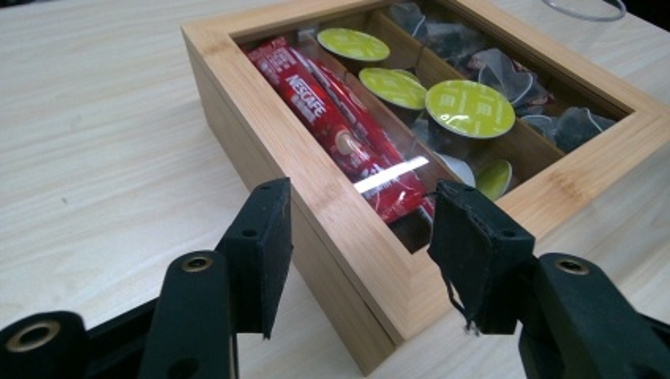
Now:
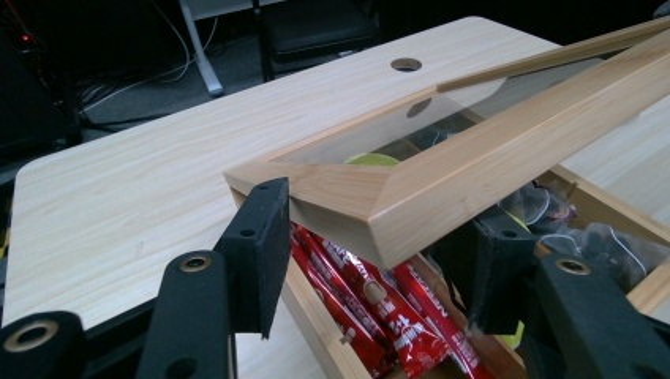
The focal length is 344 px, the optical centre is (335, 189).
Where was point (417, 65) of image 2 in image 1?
out of view
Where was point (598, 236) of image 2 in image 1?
[573, 121]
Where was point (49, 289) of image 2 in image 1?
out of view
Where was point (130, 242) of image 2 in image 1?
[65, 114]
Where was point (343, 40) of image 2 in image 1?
out of view
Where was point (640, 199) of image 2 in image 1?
hidden
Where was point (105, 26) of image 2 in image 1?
out of view
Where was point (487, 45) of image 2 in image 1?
out of view
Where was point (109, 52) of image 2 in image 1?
out of view
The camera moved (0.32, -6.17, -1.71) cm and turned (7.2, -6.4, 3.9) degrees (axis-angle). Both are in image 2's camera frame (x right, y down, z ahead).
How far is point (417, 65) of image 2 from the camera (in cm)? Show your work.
Same point in image 1: out of view, so can't triangulate
Estimated depth ≈ 55.2 cm
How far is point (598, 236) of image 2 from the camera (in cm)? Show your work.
Same point in image 1: (573, 121)
Lens distortion: small
Without the rotation = (573, 121) rotated by (-7.2, 6.4, -3.9) degrees = (625, 143)
Shift in y = 143 - 236 = -93 px
Pixels from centre = 143 - 189 = -46 px
Depth = (focal length × move down - pixels from centre × move ahead) / shift = (344 × (-6.17) - (-46) × (-1.71)) / (-93) = (-2122.48 - 78.66) / (-93) = -2201.14 / (-93) = 23.7 cm
